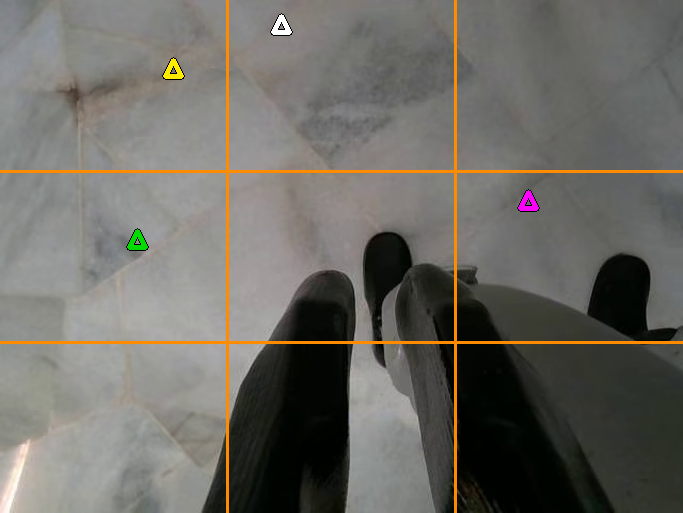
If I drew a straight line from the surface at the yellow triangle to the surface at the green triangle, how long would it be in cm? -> 27.1 cm
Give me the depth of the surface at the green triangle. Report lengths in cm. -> 68.5 cm
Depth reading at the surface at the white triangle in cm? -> 64.7 cm
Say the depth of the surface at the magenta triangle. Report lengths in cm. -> 63.9 cm
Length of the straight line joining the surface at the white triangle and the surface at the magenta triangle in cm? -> 45.3 cm
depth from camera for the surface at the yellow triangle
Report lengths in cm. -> 66.3 cm
